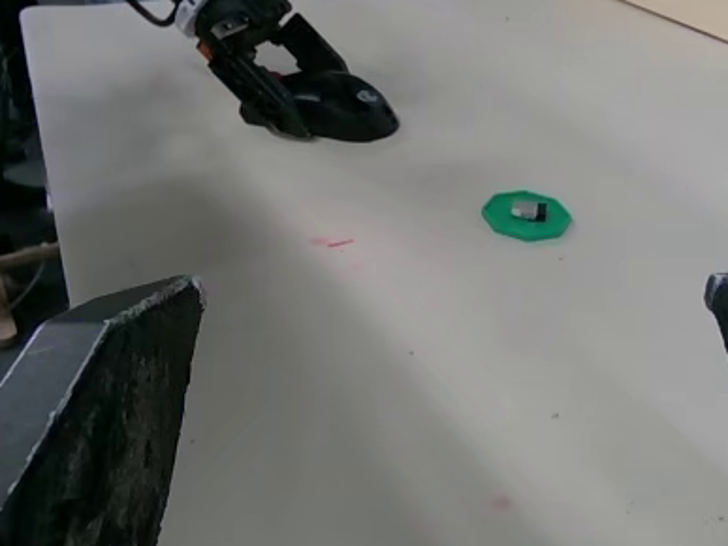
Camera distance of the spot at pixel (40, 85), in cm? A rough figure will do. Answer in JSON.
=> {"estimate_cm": 55}
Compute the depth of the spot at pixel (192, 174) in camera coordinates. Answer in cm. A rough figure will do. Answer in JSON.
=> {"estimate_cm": 44}
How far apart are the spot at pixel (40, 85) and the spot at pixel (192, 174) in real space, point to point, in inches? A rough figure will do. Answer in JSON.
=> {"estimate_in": 8}
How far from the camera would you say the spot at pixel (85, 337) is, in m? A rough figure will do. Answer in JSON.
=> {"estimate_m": 0.07}
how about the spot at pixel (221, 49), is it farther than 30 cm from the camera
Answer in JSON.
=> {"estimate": true}
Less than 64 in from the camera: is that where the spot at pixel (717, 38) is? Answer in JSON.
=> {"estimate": true}
